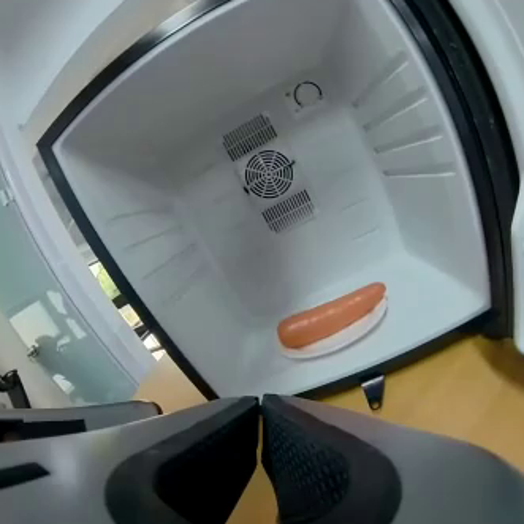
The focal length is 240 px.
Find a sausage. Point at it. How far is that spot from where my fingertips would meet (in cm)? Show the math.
Where the fingertips would meet: at (249, 390), depth ≈ 10.7 cm
Sausage: at (320, 322), depth ≈ 33.0 cm
Ahead = object depth - fingertip depth = 33.0 - 10.7 = 22.3 cm
Right of the fingertips ≈ 8.7 cm
Down from the fingertips ≈ 1.0 cm
Total distance = sqrt(ahead^2 + right^2 + down^2) = sqrt(22.3^2 + 8.7^2 + 1.0^2) = 24.0 cm
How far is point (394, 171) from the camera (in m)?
0.31
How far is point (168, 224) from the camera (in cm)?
36.0
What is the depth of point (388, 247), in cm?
41.6
